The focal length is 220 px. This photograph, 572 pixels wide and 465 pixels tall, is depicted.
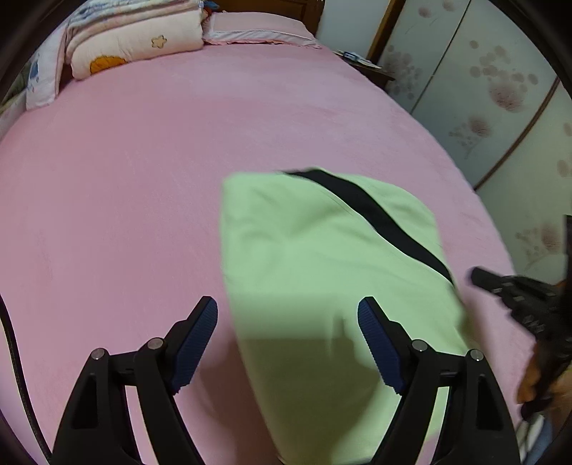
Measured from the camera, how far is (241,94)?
1.297 feet

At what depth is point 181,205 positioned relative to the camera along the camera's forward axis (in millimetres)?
231

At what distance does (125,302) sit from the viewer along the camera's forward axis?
16.2cm

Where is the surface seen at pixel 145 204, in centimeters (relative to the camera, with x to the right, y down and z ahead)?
(-16.7, -4.6, 22.2)

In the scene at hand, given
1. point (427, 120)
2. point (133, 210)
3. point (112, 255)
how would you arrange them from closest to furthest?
point (112, 255) < point (133, 210) < point (427, 120)

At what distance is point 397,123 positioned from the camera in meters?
0.49

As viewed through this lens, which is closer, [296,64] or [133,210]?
[133,210]

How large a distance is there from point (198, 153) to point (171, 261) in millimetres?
170

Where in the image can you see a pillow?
(132, 46)

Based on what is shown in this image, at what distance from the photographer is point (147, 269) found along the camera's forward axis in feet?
0.60

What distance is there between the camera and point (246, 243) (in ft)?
0.63

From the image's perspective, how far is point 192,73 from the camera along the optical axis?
0.43 meters

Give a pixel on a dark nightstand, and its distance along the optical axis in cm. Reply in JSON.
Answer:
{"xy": [378, 75], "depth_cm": 100.2}

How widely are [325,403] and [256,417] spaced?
61 millimetres

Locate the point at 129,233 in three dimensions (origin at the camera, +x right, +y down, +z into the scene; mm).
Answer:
(-171, -10, 198)

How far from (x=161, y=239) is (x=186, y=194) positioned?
66 mm

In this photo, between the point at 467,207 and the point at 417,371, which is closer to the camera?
the point at 417,371

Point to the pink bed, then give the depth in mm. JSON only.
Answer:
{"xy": [125, 200], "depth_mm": 218}

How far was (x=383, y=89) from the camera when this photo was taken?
1.12 metres

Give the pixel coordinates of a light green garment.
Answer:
[314, 257]

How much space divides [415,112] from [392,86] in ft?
1.09
